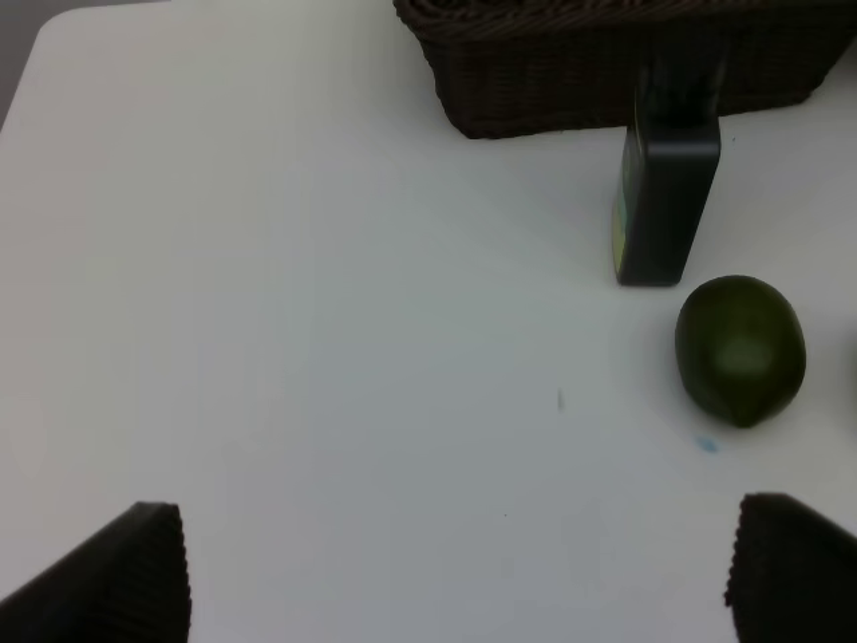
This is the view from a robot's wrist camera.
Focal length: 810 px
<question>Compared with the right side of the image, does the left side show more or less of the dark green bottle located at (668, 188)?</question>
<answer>Less</answer>
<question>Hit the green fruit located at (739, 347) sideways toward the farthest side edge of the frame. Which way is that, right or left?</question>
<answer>Left</answer>
